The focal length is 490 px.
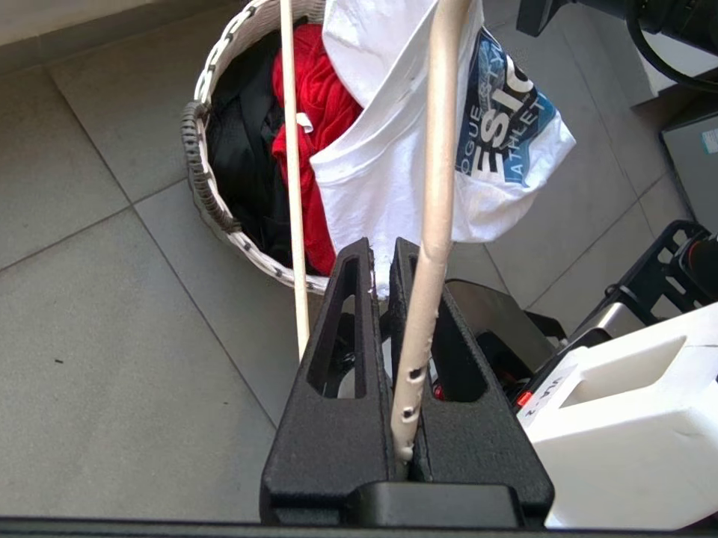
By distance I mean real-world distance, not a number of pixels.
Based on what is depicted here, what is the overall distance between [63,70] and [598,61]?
133.6 cm

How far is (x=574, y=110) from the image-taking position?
1316mm

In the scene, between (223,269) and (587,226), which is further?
(587,226)

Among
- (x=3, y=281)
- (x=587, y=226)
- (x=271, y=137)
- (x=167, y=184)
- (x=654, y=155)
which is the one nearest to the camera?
(x=271, y=137)

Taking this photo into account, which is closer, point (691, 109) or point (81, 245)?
point (81, 245)

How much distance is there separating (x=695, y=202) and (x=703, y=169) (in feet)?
0.354

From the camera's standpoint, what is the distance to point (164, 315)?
0.758 metres

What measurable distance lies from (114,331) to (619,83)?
1.467m

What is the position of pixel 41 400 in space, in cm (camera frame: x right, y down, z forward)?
(-45.2, 18.7, 66.2)

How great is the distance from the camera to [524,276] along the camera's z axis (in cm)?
116.4

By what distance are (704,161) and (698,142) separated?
58 mm

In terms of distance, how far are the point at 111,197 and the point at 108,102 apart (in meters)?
0.152

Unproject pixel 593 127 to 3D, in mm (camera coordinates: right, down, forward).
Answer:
(635, -385, 1347)

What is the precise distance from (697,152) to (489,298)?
105.9 cm

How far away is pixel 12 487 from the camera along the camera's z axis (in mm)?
634

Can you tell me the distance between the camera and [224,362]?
0.797 m

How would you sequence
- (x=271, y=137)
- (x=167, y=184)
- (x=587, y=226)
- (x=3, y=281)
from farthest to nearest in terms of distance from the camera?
(x=587, y=226) > (x=167, y=184) > (x=3, y=281) > (x=271, y=137)

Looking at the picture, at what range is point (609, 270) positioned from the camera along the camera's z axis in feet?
4.318

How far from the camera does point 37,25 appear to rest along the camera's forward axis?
0.624m

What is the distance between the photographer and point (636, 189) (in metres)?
1.411

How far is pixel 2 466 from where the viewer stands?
631 mm

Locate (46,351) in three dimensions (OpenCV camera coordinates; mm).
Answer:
(-449, 119, 671)

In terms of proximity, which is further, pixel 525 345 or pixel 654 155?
pixel 654 155
